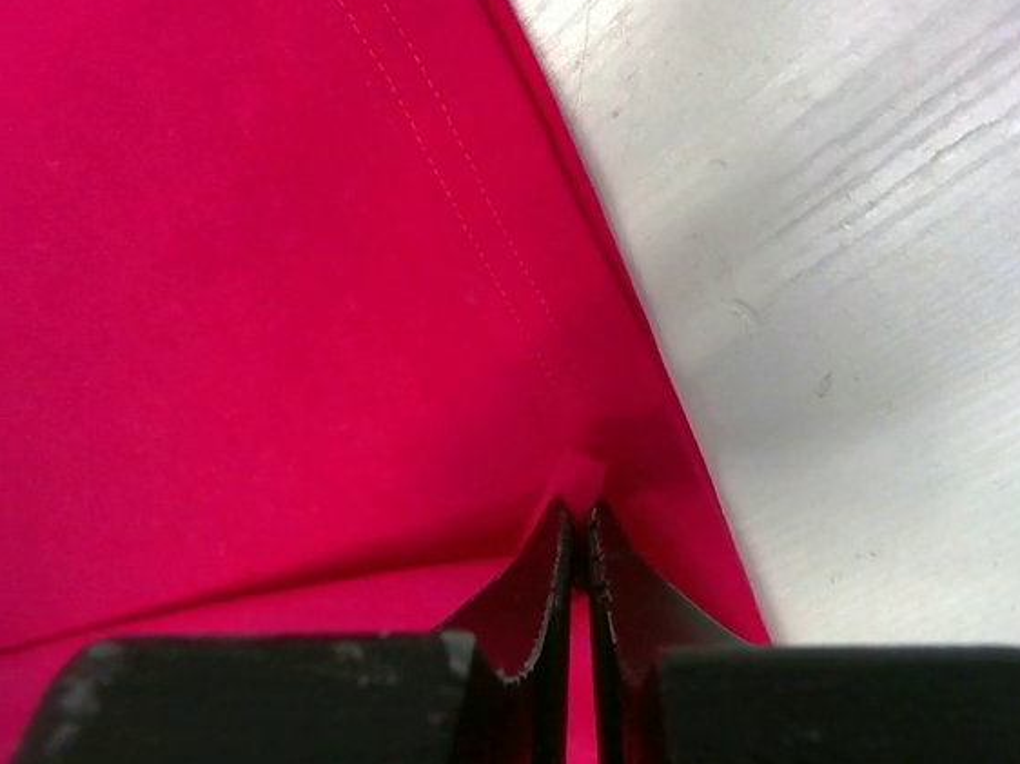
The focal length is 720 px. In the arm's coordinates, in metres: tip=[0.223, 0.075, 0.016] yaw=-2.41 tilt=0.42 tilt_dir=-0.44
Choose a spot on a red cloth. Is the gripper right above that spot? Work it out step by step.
Red cloth: at (318, 316)
Going straight down, the gripper lands at: (586, 493)
Offset right in the picture ≈ -0.056 m
Offset up in the picture ≈ 0.036 m
Picture right, in the arm's axes = (cos(yaw), sin(yaw)) = (cos(-2.41), sin(-2.41)) = (-0.744, -0.668)
Picture up, in the arm's axes = (-sin(yaw), cos(yaw)) = (0.668, -0.744)
Move = offset right * picture right + offset up * picture up = -0.056 * (-0.744, -0.668) + 0.036 * (0.668, -0.744) = (0.066, 0.011) m
New position = tip + move = (0.223, 0.075) + (0.066, 0.011) = (0.289, 0.086) m
Distance to move = sqrt(0.066^2 + 0.011^2) = 0.067 m
Lined up (within 0.02 m)? 0.067 >= 0.02, so no
